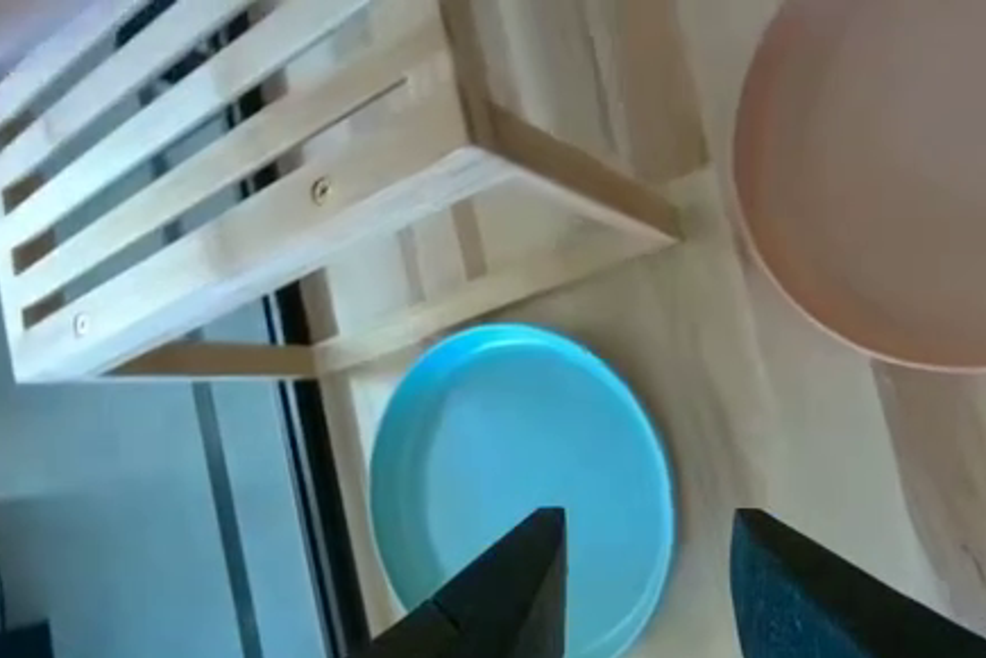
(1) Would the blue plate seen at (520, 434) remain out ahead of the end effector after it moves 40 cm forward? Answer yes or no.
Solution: No
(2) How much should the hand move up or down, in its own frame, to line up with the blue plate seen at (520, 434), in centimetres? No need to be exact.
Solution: 9 down
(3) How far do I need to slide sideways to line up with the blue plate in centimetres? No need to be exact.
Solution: 5 left
